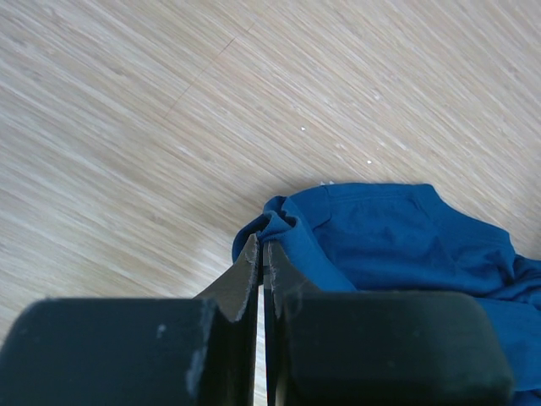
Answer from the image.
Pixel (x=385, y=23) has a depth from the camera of 0.361m.
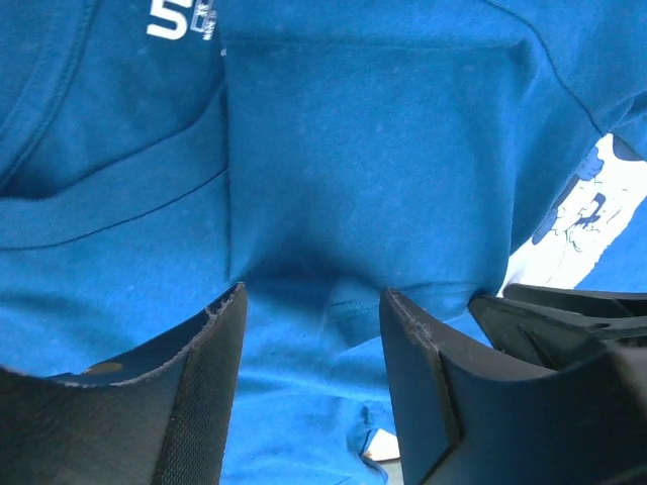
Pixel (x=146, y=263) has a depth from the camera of 0.158m.
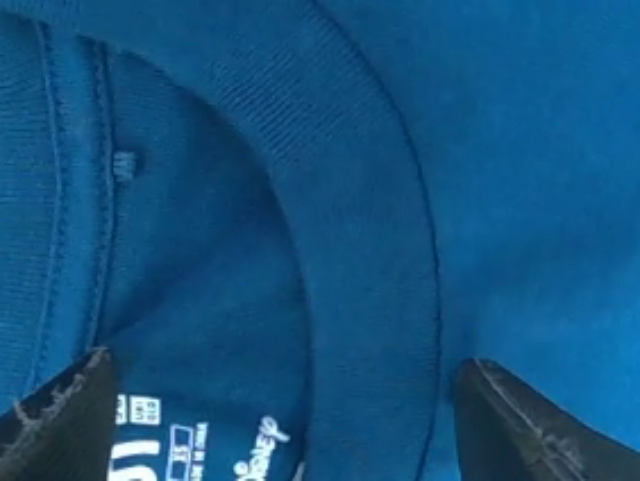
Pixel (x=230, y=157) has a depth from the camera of 0.140m.
